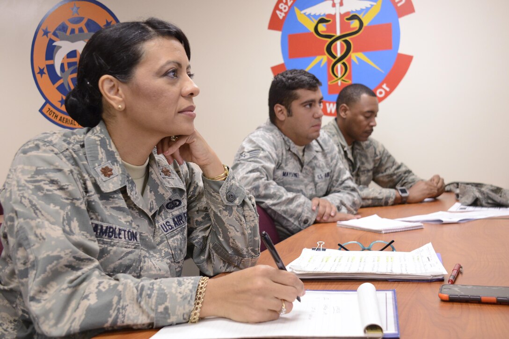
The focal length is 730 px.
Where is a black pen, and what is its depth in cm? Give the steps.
Location: (273, 253)
Opposite edges: (262, 231), (300, 302)
Apparent size = √((300 − 262)² + (302 − 231)²) = 81 px
Actual size ≈ 10.5 cm
Distance from the camera = focal length × actual size ÷ apparent size = 730 × 10.5 ÷ 81 = 94.6 cm
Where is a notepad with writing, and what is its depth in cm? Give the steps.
Location: (370, 264)
Opposite edges: (288, 264), (444, 267)
Apparent size = √((444 − 288)² + (267 − 264)²) = 156 px
Actual size ≈ 25.8 cm
Distance from the camera = focal length × actual size ÷ apparent size = 730 × 25.8 ÷ 156 = 120.7 cm
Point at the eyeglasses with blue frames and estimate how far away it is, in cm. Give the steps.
Location: (369, 248)
Opposite edges: (338, 246), (393, 246)
Apparent size = 393 − 338 = 55 px
Actual size ≈ 10.6 cm
Distance from the camera = focal length × actual size ÷ apparent size = 730 × 10.6 ÷ 55 = 140.7 cm
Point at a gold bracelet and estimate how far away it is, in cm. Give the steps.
Location: (198, 299)
Opposite edges: (192, 322), (204, 276)
Apparent size = √((204 − 192)² + (322 − 276)²) = 48 px
Actual size ≈ 6.5 cm
Distance from the camera = focal length × actual size ÷ apparent size = 730 × 6.5 ÷ 48 = 98.9 cm
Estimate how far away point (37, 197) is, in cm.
99.6
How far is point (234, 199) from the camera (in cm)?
127.0
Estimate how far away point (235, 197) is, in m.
1.272
